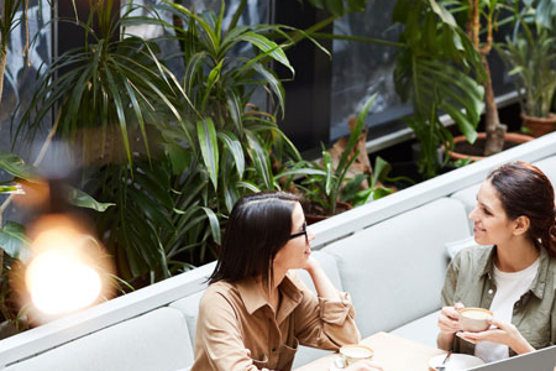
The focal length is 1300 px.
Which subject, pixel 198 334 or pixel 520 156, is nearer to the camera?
pixel 198 334

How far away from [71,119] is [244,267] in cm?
110

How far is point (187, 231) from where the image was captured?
4905 millimetres

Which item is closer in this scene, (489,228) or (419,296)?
(489,228)

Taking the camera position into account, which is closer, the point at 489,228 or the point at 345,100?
the point at 489,228

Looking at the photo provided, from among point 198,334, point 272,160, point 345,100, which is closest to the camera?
point 198,334

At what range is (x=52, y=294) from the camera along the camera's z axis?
4.33 m

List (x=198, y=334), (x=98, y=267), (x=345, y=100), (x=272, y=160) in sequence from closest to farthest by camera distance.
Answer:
(x=198, y=334), (x=98, y=267), (x=272, y=160), (x=345, y=100)

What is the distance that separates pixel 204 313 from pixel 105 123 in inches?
45.3

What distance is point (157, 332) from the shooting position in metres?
4.11

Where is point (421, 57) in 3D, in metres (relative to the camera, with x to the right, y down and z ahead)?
(0.68, -0.60, 6.12)

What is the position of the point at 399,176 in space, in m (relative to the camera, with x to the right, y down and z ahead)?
(0.60, -0.05, 6.45)

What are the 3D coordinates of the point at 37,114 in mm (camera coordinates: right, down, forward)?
(-818, -242, 4425)

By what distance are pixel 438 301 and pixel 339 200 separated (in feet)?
2.20

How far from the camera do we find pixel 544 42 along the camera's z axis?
6.78 m

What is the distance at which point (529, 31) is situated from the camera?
22.5 feet

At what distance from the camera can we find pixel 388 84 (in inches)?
264

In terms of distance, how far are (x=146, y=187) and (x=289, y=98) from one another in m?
1.37

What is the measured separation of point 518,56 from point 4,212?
124 inches

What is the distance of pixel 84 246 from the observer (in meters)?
4.38

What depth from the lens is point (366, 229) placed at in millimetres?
5002

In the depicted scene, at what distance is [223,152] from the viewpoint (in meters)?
4.78

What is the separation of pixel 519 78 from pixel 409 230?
2506 millimetres
